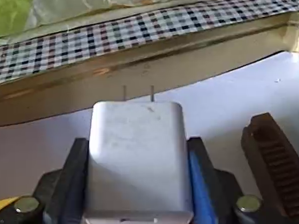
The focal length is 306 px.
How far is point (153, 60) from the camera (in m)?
0.217
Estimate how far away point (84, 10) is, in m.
0.323
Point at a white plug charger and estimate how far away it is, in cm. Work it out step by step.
Position in the image: (136, 160)
Endpoints: (88, 163), (188, 167)
Span in the image = √((188 - 88)² + (167 - 163)²) = 100 px
Actual span ≈ 3.6 cm
Distance = focal length × actual span / span in the image = 306 × 3.6 / 100 = 11.0 cm
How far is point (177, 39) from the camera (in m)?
0.217
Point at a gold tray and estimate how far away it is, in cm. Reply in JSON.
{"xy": [97, 73], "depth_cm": 20.8}
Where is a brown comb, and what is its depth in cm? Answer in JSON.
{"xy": [280, 168], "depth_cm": 15.0}
